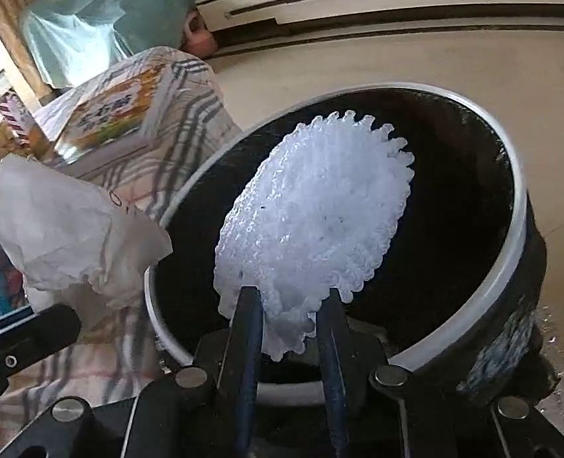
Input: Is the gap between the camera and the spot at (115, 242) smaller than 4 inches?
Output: No
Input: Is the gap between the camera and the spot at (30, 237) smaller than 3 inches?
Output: No
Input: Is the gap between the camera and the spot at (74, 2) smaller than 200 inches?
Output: Yes
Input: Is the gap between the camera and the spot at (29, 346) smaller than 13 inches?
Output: Yes
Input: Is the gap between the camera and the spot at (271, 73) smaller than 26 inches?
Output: No
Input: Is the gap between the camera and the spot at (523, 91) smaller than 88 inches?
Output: Yes
